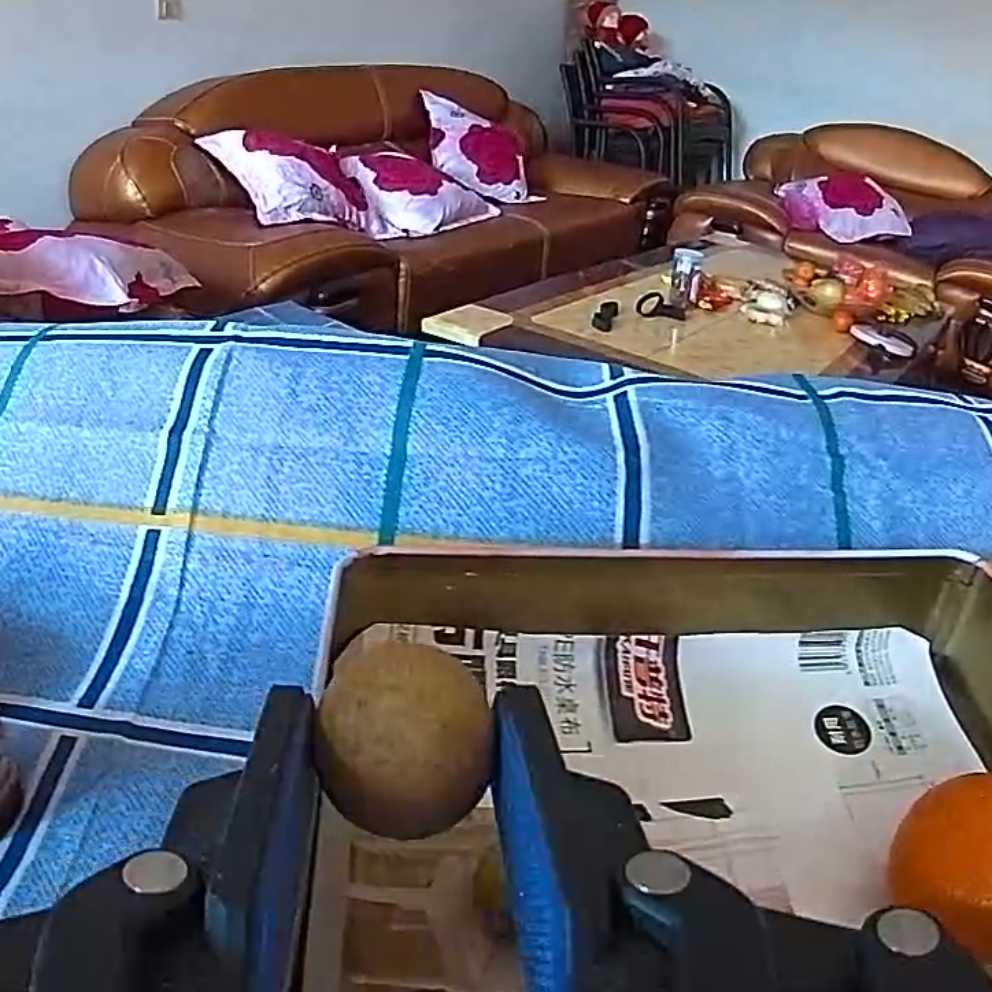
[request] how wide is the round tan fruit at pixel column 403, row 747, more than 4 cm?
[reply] no
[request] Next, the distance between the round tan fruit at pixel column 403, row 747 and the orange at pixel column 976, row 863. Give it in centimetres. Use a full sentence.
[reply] The estimated distance from the orange at pixel column 976, row 863 to the round tan fruit at pixel column 403, row 747 is 14 cm.
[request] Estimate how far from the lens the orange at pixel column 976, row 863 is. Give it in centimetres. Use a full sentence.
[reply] The depth at the orange at pixel column 976, row 863 is 14 cm.
